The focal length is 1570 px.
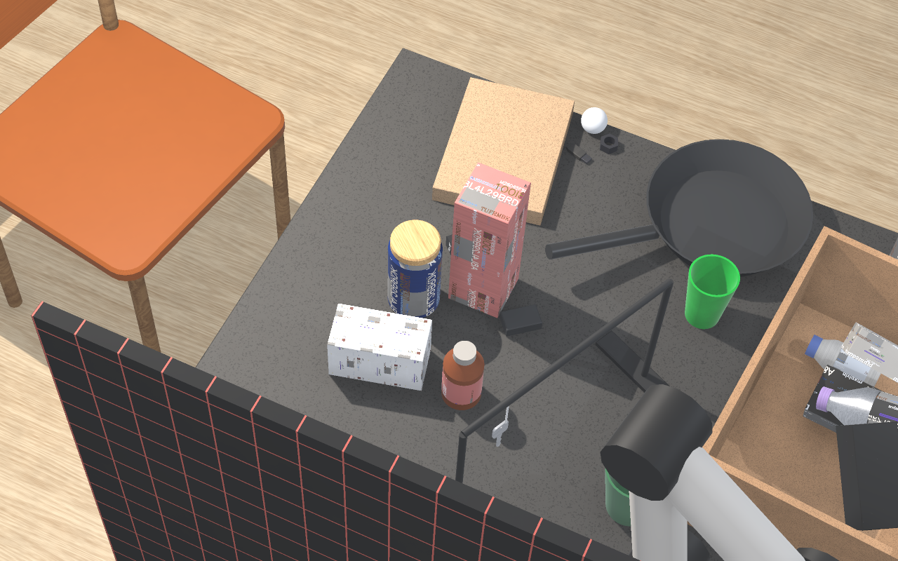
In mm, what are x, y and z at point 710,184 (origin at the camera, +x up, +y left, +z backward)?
(143, -387, -2322)

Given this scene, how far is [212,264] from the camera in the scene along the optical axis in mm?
3150

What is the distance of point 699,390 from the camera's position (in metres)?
2.130

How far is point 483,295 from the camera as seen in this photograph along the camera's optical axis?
2152 mm

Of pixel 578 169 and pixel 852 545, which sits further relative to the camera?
pixel 578 169

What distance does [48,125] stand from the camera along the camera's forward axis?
2747 mm

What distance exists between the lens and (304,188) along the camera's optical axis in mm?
3264

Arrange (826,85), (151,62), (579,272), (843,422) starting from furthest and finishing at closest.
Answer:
(826,85) > (151,62) > (579,272) > (843,422)

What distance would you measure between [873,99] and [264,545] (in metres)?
2.099

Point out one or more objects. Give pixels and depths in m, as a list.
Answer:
- pan (718, 208): 2.297 m
- jar (414, 268): 2.070 m

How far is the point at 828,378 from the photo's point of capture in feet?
6.618

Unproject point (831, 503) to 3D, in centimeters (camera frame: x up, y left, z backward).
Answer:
(-29.0, -49.6, -203.9)

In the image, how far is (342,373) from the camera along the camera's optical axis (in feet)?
6.933

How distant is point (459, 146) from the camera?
2309 mm

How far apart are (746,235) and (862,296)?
0.212m

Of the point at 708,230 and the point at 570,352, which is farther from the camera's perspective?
the point at 708,230

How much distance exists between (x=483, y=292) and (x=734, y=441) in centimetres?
39.1

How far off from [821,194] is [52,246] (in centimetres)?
159.4
